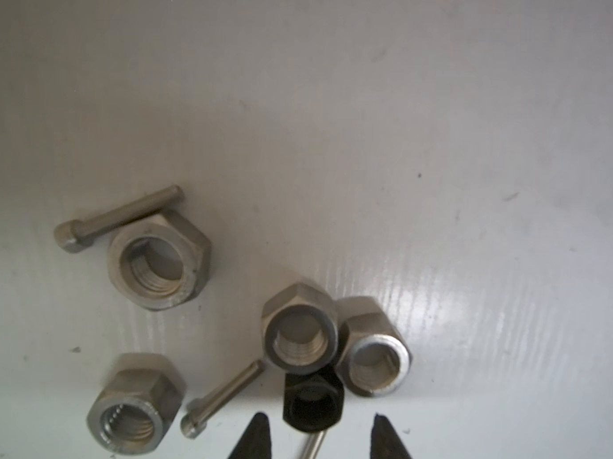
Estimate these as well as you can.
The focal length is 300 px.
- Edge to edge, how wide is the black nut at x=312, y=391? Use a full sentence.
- The black nut at x=312, y=391 has a width of 20 mm.
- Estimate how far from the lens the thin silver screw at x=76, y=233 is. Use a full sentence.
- The distance from the camera to the thin silver screw at x=76, y=233 is 84 mm.
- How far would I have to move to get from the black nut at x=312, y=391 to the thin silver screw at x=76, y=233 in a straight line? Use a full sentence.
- Measured in 3D, the distance from the black nut at x=312, y=391 to the thin silver screw at x=76, y=233 is 84 mm.
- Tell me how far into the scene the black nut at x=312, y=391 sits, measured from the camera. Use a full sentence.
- The black nut at x=312, y=391 is at a depth of 99 mm.
